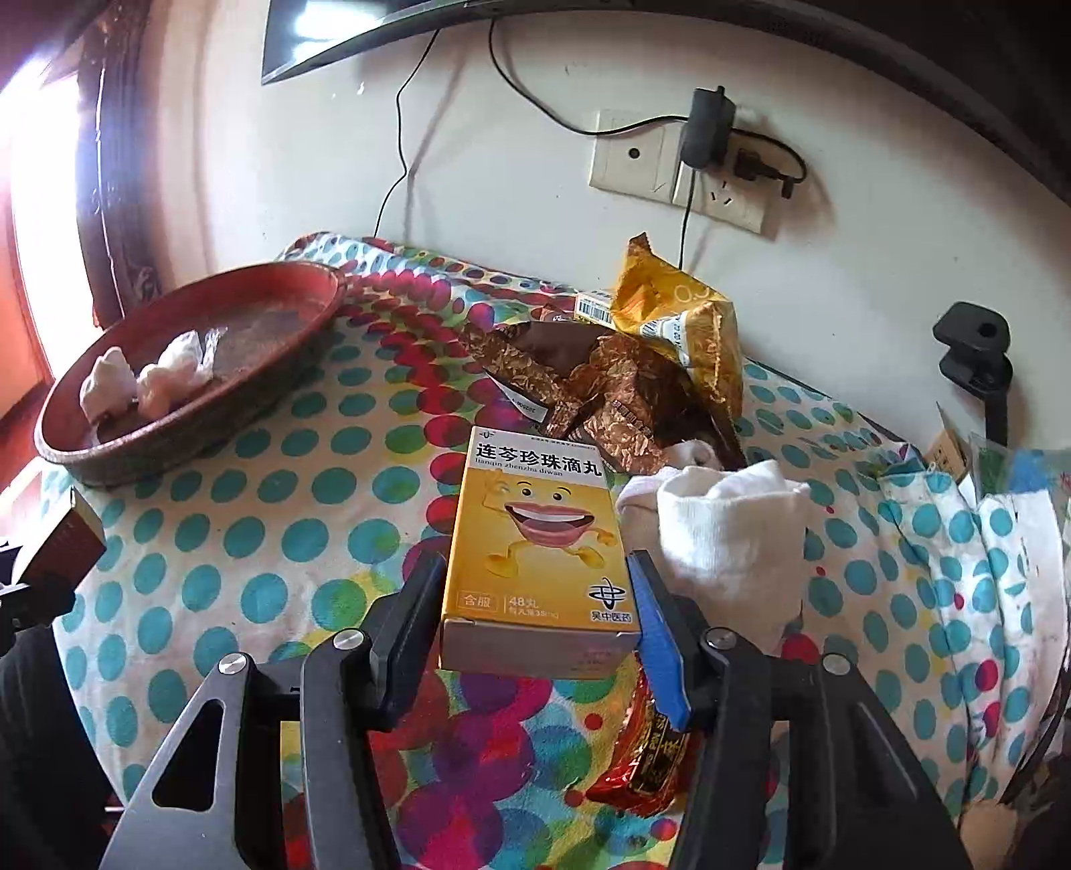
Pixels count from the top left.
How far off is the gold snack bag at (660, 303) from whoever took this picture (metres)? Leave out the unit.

0.232

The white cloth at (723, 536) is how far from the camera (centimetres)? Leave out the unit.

10.6

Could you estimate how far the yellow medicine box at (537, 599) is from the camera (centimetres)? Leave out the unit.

9.7

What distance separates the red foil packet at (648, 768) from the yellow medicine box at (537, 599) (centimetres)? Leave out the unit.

6.3

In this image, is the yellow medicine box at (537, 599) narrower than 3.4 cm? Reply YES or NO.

NO

